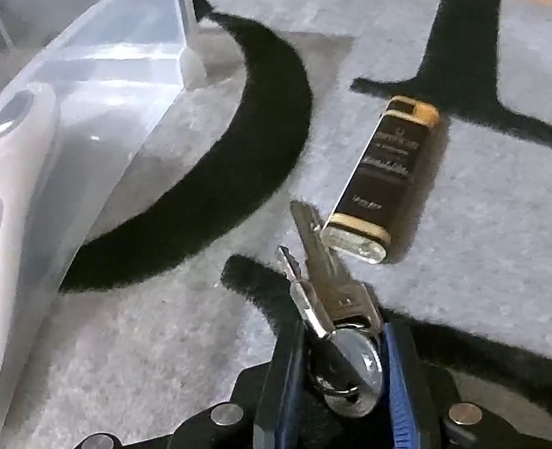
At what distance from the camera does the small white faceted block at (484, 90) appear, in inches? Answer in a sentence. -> This photo doesn't show any small white faceted block.
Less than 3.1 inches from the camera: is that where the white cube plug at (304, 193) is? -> The camera can't see the white cube plug from here.
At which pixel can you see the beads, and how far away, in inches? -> I can't see the beads here.
Next, the distance between the point at (453, 252) and the point at (11, 296). I need it in inches. Answer in a sentence. -> distance from the point at (453, 252) to the point at (11, 296) is roughly 6.6 inches
